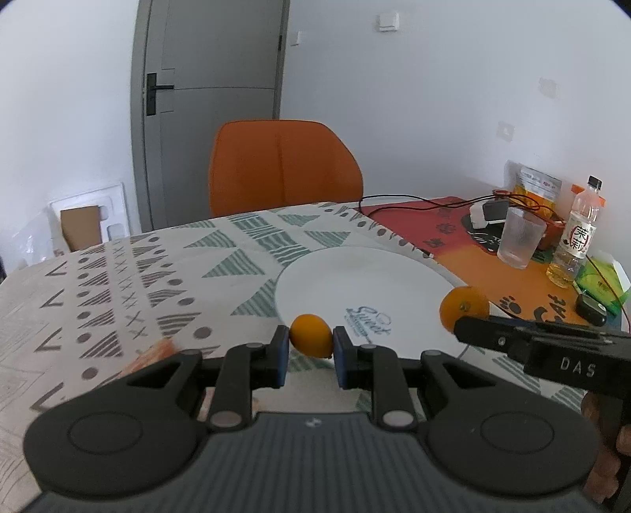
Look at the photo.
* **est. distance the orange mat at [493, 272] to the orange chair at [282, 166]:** 0.622 m
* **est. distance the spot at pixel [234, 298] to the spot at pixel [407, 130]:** 0.928 m
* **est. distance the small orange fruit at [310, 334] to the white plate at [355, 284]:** 0.219 m
